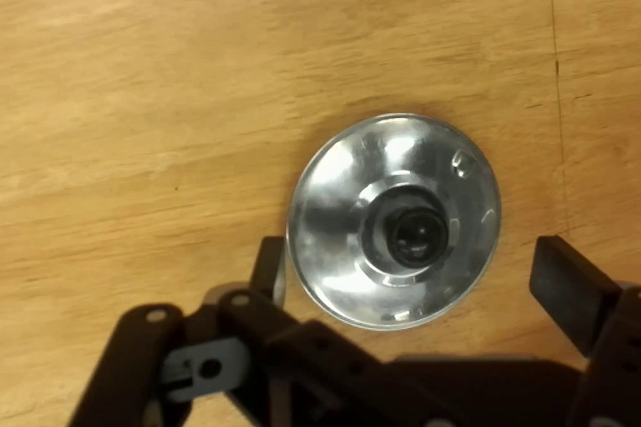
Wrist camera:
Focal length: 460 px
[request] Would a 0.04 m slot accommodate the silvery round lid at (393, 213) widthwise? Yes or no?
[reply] no
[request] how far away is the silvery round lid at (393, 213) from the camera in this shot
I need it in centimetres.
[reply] 19.2 cm
